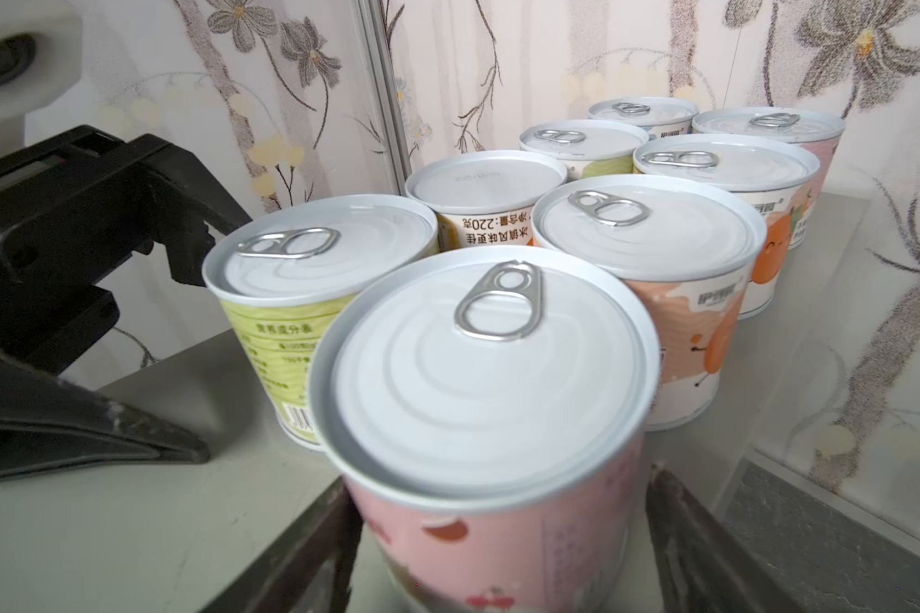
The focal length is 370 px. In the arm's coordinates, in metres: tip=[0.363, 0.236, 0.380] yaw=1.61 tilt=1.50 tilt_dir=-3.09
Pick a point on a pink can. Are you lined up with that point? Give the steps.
Pink can: at (487, 378)
Going straight down, the gripper lands at: (499, 495)
Offset right in the picture: about -0.001 m
Offset up in the picture: about 0.002 m
Picture right, in the arm's axes = (cos(yaw), sin(yaw)) = (cos(1.61), sin(1.61)) = (-0.039, 0.999)
Picture up, in the arm's axes = (-sin(yaw), cos(yaw)) = (-0.999, -0.039)
Move = offset right * picture right + offset up * picture up = -0.001 * (-0.039, 0.999) + 0.002 * (-0.999, -0.039) = (-0.002, -0.001) m
Goal = tip + move = (0.363, 0.236) + (-0.002, -0.001) = (0.361, 0.235) m
Length of the move = sqrt((-0.002)^2 + (-0.001)^2) = 0.002 m
Lined up (within 0.02 m)? 0.002 < 0.02, so yes
